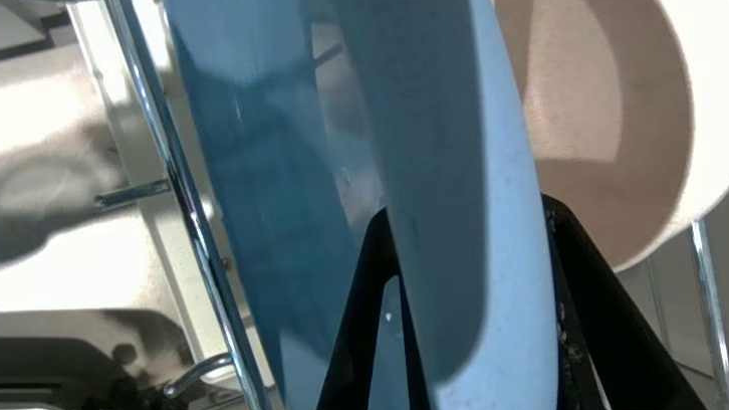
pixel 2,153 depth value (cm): 70.8
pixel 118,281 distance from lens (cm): 73.2
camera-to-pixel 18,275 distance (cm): 71.4
